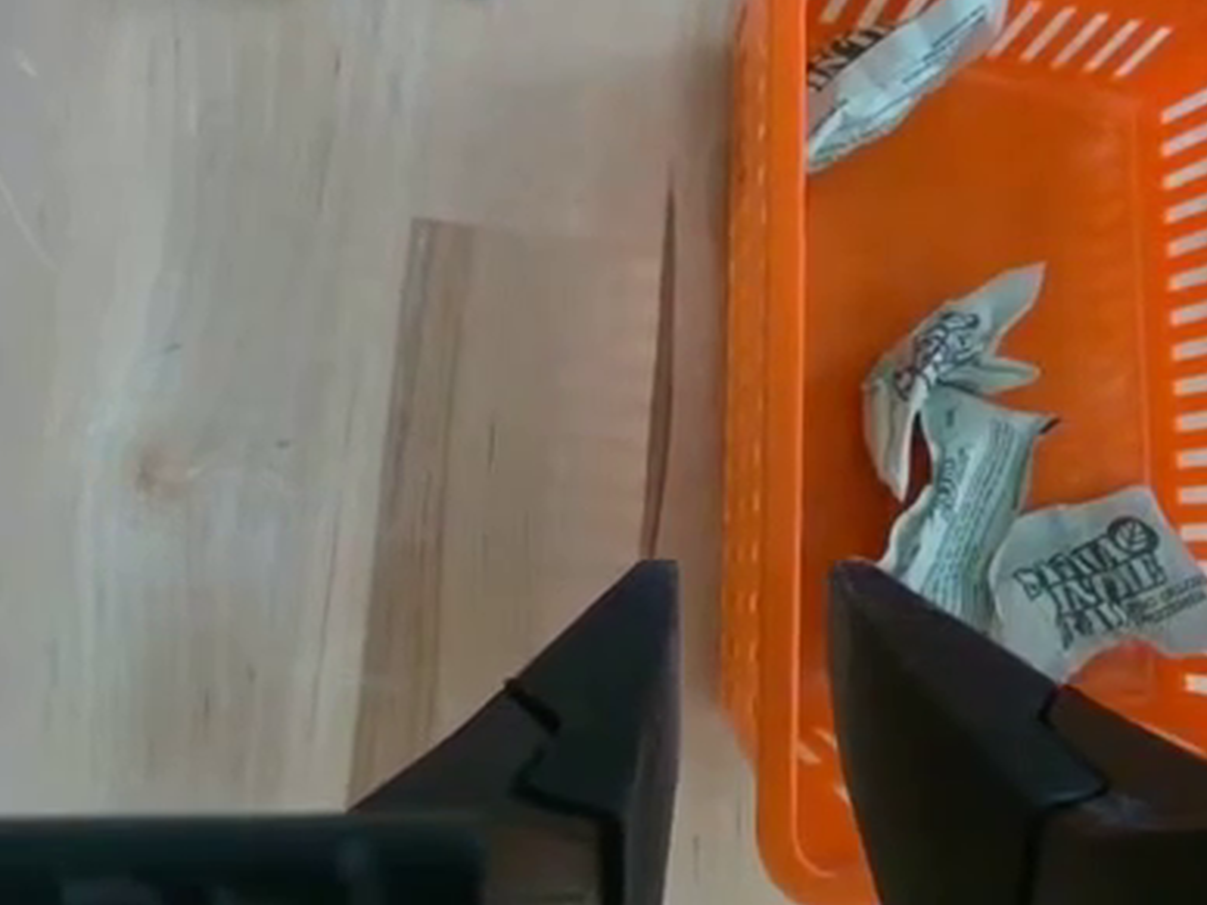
Judging by the image, how wide do you think the packet at column 1096, row 576 is? Answer in a sentence. Answer: From the image, the width of the packet at column 1096, row 576 is estimated at 0.025 m.
how long is the thing, the packet at column 1096, row 576
Answer in a sentence. Answer: The estimated length of the packet at column 1096, row 576 is 0.037 m.
What distance is the packet at column 1096, row 576 from the camera at? Answer in a sentence. Answer: Looking through the camera, the packet at column 1096, row 576 is about 0.175 m away.
